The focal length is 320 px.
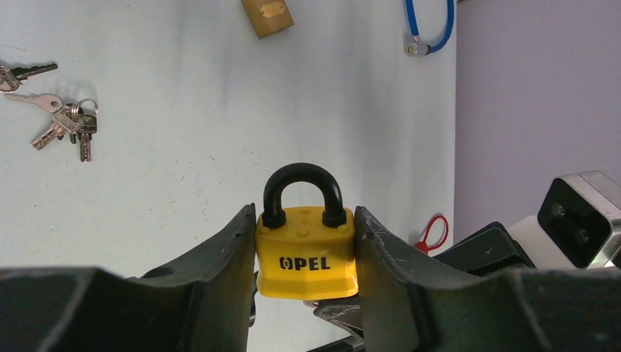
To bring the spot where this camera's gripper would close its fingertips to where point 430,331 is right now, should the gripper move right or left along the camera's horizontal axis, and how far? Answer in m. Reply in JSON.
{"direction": "right", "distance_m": 0.023}

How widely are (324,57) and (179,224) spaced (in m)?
0.292

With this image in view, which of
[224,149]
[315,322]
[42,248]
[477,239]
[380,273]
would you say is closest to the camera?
[380,273]

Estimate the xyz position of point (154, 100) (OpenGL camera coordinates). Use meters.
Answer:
(-0.152, 0.073, -0.301)

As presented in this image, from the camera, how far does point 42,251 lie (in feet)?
0.809

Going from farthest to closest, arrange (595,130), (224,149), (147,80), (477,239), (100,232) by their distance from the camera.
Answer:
(595,130) > (224,149) > (147,80) > (100,232) > (477,239)

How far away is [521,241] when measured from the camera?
195 millimetres

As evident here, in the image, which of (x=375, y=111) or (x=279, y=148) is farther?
(x=375, y=111)

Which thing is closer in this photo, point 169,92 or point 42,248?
point 42,248

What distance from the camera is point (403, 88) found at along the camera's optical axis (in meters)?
0.570

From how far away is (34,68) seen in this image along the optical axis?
0.801 ft

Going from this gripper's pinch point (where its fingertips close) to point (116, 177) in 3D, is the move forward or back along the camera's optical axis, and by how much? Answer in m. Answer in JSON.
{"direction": "forward", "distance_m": 0.130}

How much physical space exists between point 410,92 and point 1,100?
0.549 m

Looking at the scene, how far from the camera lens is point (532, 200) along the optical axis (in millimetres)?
621

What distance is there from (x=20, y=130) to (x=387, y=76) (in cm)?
48.1

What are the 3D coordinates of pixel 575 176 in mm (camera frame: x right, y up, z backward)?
(147, 0, -175)

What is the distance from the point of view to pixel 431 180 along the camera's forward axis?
62.6cm

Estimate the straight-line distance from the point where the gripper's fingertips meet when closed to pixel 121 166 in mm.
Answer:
218

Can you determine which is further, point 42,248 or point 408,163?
point 408,163

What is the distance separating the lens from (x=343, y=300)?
0.177 meters

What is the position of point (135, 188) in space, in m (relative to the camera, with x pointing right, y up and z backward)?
(-0.164, -0.011, -0.289)

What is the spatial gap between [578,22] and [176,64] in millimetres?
714

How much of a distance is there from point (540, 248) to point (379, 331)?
0.151m

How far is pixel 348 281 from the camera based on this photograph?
140 mm

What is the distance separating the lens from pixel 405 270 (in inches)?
3.04

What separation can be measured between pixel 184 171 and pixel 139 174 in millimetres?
42

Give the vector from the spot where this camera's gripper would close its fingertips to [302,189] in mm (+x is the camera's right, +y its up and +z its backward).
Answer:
(-13, 2, -266)
